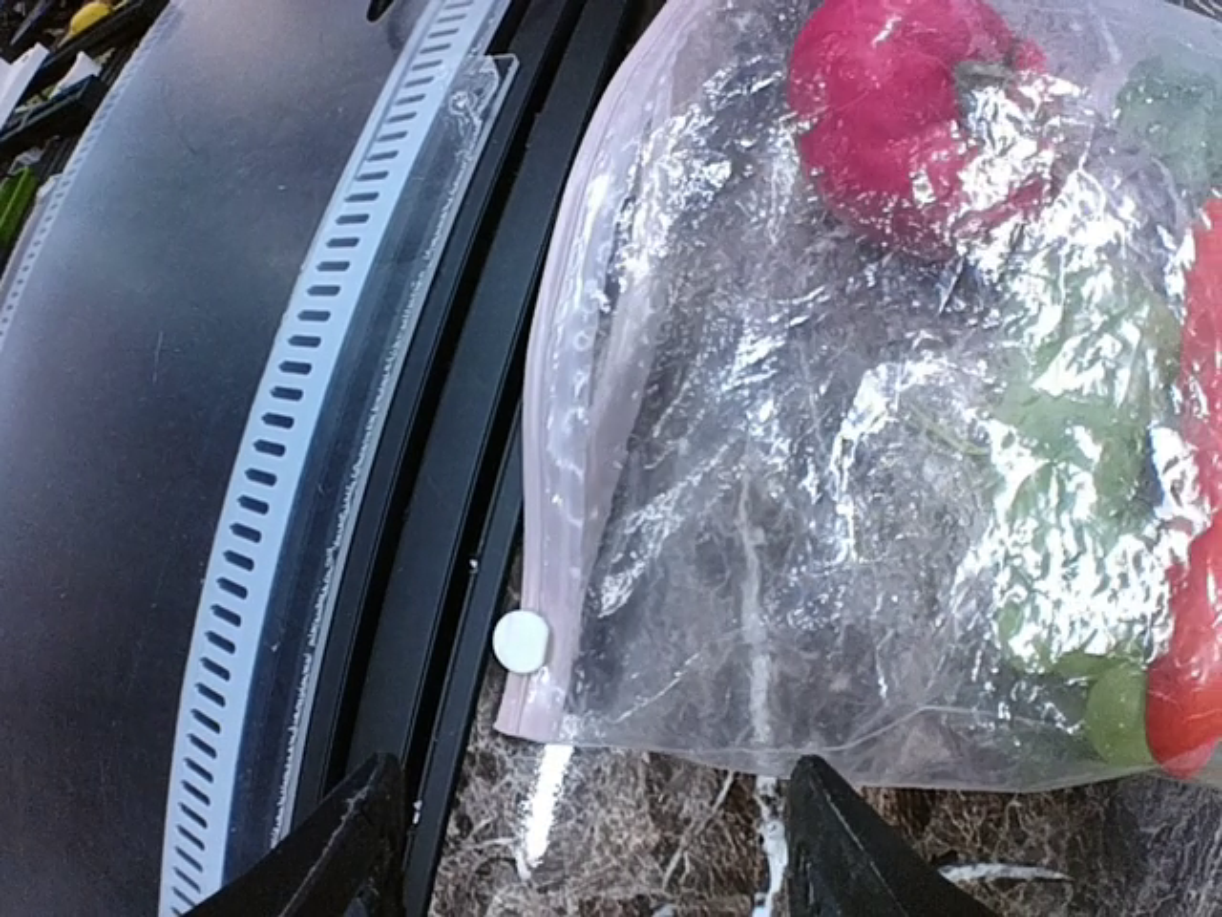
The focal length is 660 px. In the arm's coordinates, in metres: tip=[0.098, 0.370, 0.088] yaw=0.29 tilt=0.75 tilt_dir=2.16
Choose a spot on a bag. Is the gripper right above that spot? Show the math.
Bag: pixel (875, 367)
Going straight down, the gripper lands at: (673, 724)
Offset right in the image ≈ 0.062 m
Offset up in the image ≈ 0.095 m
Image right, in the arm's axes = (cos(yaw), sin(yaw)) = (cos(0.29), sin(0.29)) = (0.958, 0.286)
Image up, in the arm's axes = (-sin(yaw), cos(yaw)) = (-0.286, 0.958)
Move = offset right × image right + offset up × image up = 0.062 × (0.958, 0.286) + 0.095 × (-0.286, 0.958) = (0.032, 0.109) m
New position = tip + move = (0.098, 0.370) + (0.032, 0.109) = (0.130, 0.479) m
Distance to move = √(0.032² + 0.109²) = 0.114 m
Lined up (within 0.02 m)? 0.114 ≥ 0.02, so no
